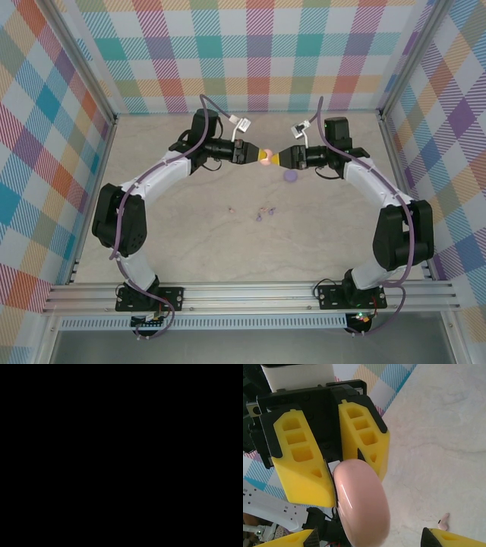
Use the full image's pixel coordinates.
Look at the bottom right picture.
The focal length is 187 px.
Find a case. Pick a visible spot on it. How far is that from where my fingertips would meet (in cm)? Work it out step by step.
Where the fingertips would meet: pixel (369, 538), depth ≈ 9.3 cm
Case: pixel (361, 503), depth ≈ 8.3 cm
Forward = object depth - fingertip depth = 8.3 - 9.3 = -1.0 cm
Right of the fingertips ≈ -0.4 cm
Down from the fingertips ≈ -2.0 cm
Total distance = sqrt(forward^2 + right^2 + down^2) = sqrt((-1.0)^2 + (-0.4)^2 + (-2.0)^2) = 2.3 cm
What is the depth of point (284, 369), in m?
0.134
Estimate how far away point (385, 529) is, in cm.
8.8
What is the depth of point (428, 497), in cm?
38.2
